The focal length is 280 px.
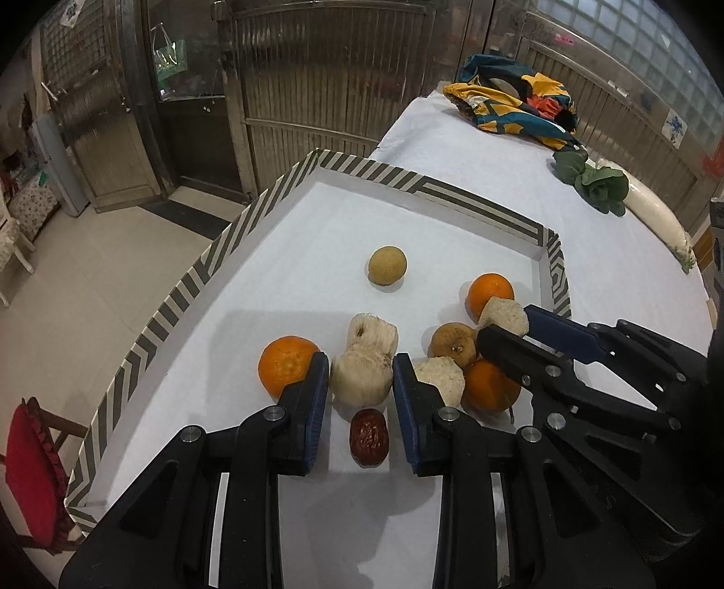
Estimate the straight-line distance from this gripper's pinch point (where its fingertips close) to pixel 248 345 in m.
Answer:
0.070

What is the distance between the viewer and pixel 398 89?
579 millimetres

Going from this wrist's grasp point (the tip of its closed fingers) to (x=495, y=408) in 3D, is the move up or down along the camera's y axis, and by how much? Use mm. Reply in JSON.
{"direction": "down", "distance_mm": 25}

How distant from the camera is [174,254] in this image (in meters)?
1.185

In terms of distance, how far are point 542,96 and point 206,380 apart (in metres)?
0.683

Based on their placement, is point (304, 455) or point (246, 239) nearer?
point (304, 455)

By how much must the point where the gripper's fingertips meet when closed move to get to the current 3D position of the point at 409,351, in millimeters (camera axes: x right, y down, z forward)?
(31, -2, 31)

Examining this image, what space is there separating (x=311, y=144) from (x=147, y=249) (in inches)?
42.81

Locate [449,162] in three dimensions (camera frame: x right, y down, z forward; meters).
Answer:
(0.110, -0.160, 0.297)

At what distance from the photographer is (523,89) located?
376 millimetres

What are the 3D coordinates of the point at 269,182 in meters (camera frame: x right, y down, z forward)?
(-0.373, -0.476, 1.062)

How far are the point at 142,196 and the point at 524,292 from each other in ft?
6.836

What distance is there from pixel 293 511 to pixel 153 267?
1457 millimetres

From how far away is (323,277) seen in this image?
0.187 m

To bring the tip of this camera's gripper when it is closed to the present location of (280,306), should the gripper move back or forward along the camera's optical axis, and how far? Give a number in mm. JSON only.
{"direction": "forward", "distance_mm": 41}

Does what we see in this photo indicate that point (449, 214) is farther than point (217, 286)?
Yes

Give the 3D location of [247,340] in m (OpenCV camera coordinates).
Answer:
(-0.066, 0.026, 0.157)

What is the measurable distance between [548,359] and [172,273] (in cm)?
142.4

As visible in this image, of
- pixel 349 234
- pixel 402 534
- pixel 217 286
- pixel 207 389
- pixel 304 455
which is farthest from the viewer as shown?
pixel 349 234

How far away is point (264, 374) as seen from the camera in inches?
4.93

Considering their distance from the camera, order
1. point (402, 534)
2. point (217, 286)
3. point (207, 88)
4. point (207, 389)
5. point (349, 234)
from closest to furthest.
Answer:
1. point (402, 534)
2. point (207, 389)
3. point (217, 286)
4. point (349, 234)
5. point (207, 88)

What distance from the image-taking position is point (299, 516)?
10.5 centimetres

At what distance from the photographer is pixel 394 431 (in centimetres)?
13.5

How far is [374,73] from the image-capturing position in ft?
1.845

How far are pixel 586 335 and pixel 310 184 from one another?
0.239 metres

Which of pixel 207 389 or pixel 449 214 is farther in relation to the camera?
pixel 449 214

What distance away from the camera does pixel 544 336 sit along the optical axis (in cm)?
13.2
